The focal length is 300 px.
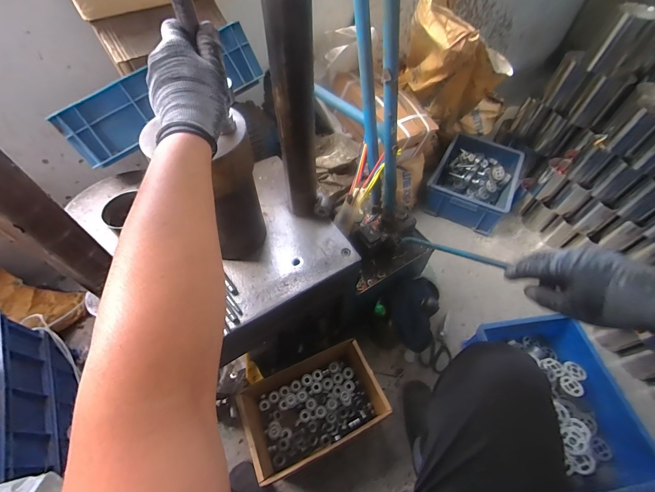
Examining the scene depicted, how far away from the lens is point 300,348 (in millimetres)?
894

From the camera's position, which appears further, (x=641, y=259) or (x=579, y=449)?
(x=641, y=259)

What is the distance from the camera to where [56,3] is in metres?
0.661

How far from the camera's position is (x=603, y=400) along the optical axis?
76.9 centimetres

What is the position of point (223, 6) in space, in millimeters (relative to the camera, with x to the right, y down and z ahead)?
(-248, -572, 723)

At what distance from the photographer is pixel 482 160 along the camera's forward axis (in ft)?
4.008

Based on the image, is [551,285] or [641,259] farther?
[641,259]

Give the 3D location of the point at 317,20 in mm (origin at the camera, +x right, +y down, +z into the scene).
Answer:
(-33, -731, 979)

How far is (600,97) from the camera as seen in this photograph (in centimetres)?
98.9

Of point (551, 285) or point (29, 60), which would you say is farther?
point (29, 60)

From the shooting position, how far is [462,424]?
43.2cm

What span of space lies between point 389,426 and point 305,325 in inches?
13.76

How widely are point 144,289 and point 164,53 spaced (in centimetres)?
26.1

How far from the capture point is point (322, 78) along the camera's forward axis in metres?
1.100

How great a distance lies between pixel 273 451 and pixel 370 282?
47.5 cm

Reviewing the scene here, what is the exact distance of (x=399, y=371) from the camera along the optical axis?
0.896 m

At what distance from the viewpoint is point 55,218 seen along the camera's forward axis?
411 millimetres

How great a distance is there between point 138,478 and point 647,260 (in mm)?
1343

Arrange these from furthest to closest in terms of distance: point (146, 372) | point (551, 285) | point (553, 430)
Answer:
1. point (553, 430)
2. point (551, 285)
3. point (146, 372)

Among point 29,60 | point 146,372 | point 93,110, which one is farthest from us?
point 29,60

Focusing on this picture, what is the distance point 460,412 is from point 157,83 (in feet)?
1.889

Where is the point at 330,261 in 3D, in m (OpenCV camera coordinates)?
(0.007, 0.032, 0.616)

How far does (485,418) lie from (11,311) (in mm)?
1180
